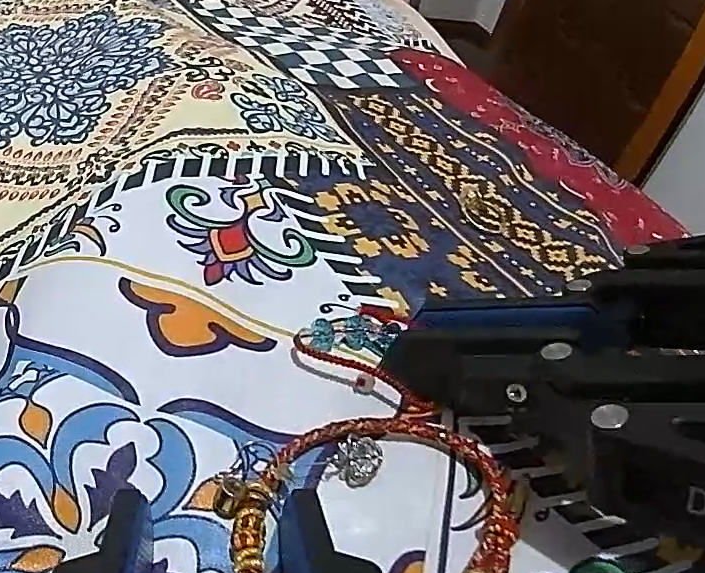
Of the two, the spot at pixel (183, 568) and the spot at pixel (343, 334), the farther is the spot at pixel (343, 334).
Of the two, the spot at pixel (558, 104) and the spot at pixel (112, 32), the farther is the spot at pixel (558, 104).
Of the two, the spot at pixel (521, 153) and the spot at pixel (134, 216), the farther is the spot at pixel (521, 153).
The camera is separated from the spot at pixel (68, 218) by 18.1 cm.
